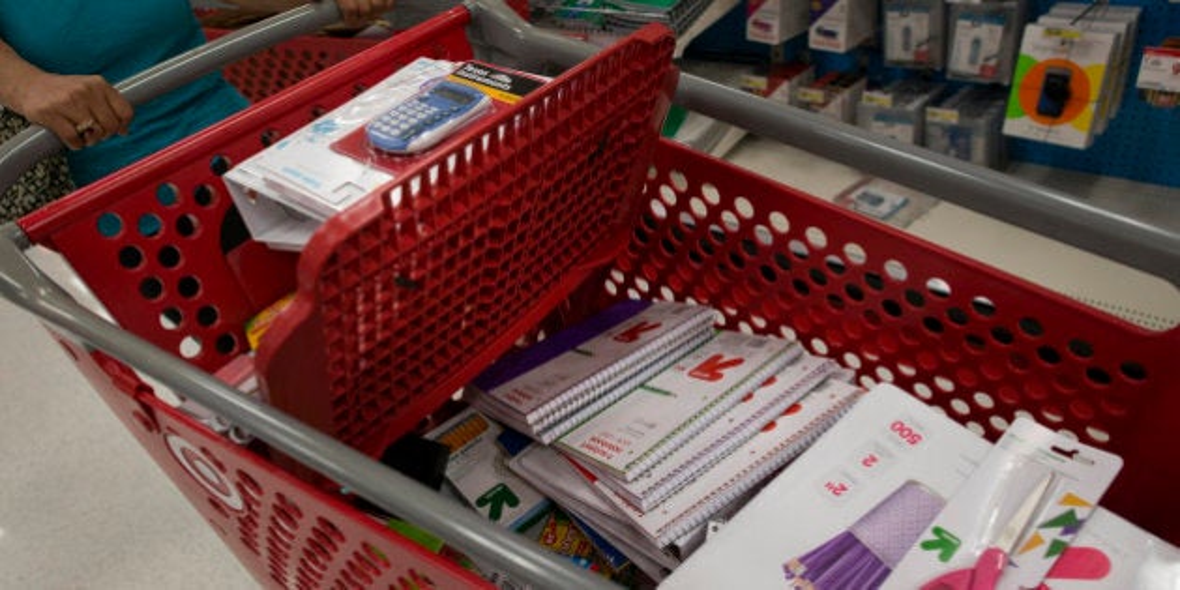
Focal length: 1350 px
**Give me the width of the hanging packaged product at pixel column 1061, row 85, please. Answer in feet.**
roughly 0.5ft

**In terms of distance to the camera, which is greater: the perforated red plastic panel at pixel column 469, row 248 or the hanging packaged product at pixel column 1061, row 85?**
the hanging packaged product

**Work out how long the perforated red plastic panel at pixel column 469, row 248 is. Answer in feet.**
roughly 1.5ft

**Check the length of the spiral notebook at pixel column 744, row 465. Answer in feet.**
roughly 0.8ft

